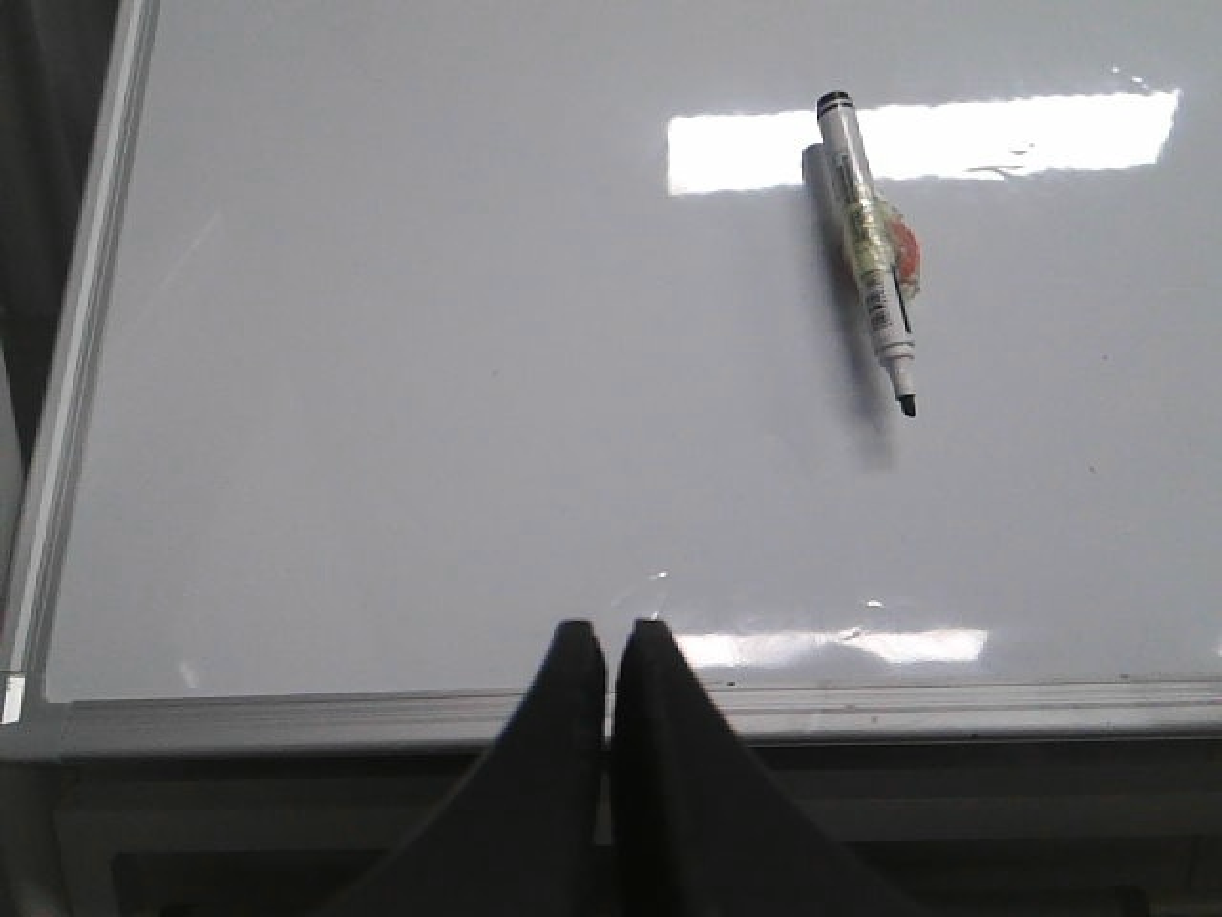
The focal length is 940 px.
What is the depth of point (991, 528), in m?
0.347
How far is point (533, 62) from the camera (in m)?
0.412
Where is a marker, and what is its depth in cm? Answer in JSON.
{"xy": [871, 256], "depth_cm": 35.5}
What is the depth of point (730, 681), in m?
0.331
